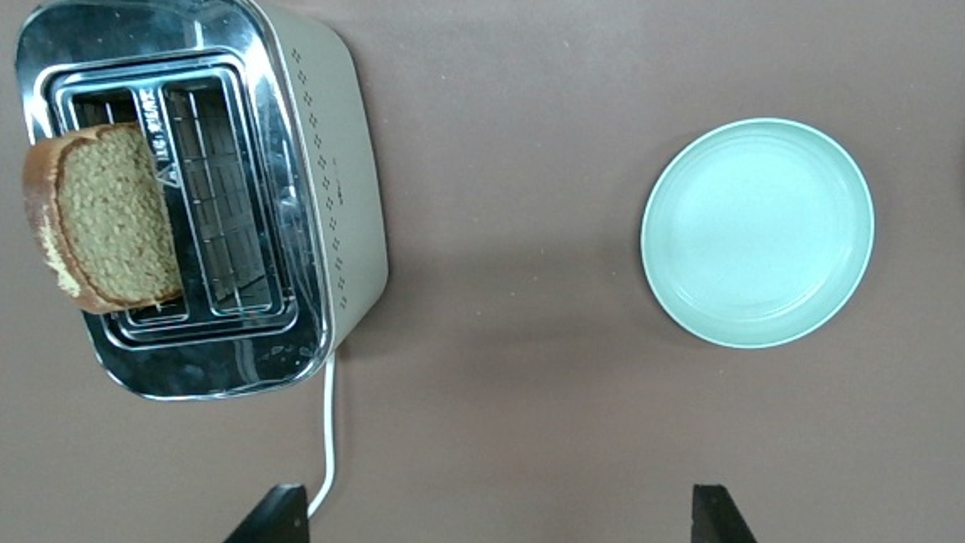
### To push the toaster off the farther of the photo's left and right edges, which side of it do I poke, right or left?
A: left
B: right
A: left

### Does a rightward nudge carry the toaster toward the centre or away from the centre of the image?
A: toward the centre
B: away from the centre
A: toward the centre

